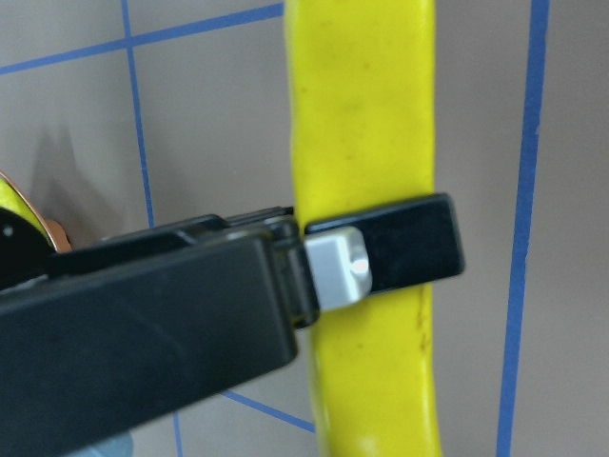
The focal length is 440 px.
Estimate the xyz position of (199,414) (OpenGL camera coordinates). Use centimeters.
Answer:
(-13.4, -23.8, -55.7)

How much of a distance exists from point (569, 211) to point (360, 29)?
24.2 cm

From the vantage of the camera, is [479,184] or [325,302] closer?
[325,302]

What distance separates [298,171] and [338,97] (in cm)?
2.1

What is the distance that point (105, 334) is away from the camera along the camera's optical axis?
0.07 meters

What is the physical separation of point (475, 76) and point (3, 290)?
0.952 ft

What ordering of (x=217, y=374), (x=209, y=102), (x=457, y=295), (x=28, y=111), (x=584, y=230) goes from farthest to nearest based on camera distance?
(x=28, y=111) → (x=209, y=102) → (x=457, y=295) → (x=584, y=230) → (x=217, y=374)

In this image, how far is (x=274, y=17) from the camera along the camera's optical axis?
0.37m

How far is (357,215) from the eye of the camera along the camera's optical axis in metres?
0.10

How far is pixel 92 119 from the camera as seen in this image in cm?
54.5

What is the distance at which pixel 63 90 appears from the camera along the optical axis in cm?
56.6

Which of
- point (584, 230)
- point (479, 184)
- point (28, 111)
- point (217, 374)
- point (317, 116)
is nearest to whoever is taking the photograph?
point (217, 374)

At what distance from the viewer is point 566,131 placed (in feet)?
0.90

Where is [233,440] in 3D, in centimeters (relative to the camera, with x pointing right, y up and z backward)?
(-8.6, -25.7, -52.9)

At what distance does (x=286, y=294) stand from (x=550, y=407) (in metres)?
0.31

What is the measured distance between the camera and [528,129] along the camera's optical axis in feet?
0.93

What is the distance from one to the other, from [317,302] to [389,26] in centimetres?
6.5

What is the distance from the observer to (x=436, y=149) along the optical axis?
1.051ft

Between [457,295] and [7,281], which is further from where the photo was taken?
[457,295]

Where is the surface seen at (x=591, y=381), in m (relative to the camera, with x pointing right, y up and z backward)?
(0.194, -0.105, -0.296)

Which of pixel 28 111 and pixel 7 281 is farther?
pixel 28 111

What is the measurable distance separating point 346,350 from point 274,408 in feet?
1.30

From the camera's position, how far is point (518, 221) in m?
0.30
